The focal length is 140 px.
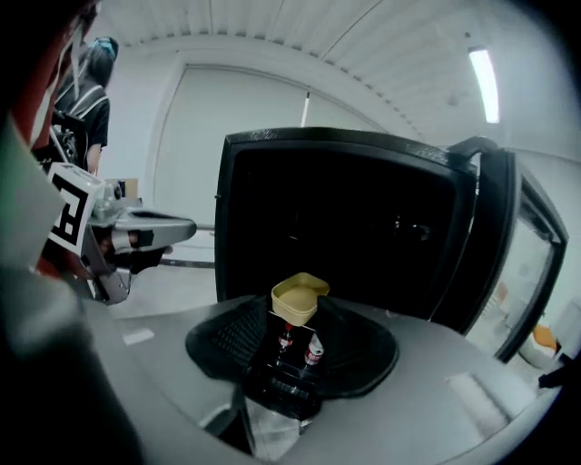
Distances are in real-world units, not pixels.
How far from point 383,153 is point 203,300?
4.576 ft

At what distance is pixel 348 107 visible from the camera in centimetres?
169.4

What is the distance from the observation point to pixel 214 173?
1.41 meters

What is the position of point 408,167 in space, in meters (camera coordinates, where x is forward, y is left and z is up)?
(0.116, -0.127, 0.067)

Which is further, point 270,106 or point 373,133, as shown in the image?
point 270,106

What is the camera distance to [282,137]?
0.15 meters

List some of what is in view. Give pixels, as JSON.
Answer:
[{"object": "small yellow container", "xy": [299, 295]}]

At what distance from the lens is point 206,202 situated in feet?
4.80

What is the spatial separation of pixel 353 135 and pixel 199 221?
1792 mm

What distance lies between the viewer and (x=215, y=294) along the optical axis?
1.09 m

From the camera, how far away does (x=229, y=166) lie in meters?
0.19

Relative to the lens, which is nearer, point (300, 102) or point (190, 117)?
point (190, 117)

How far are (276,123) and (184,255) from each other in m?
1.93

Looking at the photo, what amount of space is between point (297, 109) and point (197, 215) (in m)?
1.89

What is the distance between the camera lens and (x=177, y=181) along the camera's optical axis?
4.176ft

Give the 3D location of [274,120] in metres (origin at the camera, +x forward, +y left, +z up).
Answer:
(1.466, 0.212, 1.376)

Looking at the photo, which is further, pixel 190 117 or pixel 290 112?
pixel 290 112

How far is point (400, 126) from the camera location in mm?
1864
